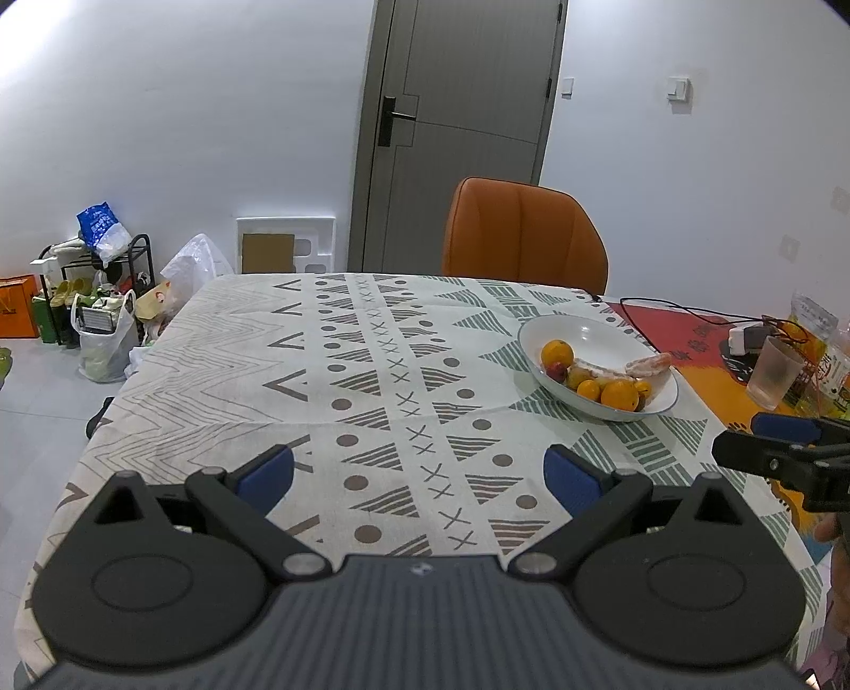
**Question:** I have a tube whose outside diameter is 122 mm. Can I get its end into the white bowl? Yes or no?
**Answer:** Yes.

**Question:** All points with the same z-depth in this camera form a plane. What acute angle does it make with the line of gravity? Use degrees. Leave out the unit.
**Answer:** 31

